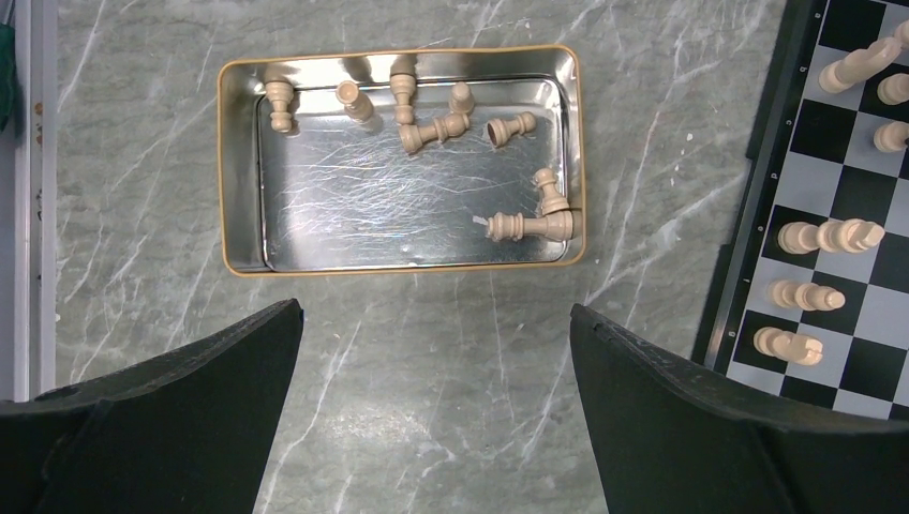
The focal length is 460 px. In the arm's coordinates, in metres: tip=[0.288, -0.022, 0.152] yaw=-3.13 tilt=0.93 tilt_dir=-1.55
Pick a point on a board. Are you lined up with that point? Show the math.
Board: at (824, 177)
Going straight down, the gripper lands at: (447, 296)
Offset right in the image ≈ 0.219 m
Offset up in the image ≈ 0.071 m
Image right, in the arm's axes = (cos(yaw), sin(yaw)) = (cos(-3.13), sin(-3.13)) = (-1.000, -0.012)
Image up, in the arm's axes = (-sin(yaw), cos(yaw)) = (0.012, -1.000)
Move = offset right × image right + offset up × image up = 0.219 × (-1.000, -0.012) + 0.071 × (0.012, -1.000) = (-0.218, -0.074) m
Goal = tip + move = (0.288, -0.022) + (-0.218, -0.074) = (0.070, -0.096) m
Length of the move = √((-0.218)² + (-0.074)²) = 0.230 m
Lined up (within 0.02 m)? 0.230 ≥ 0.02, so no
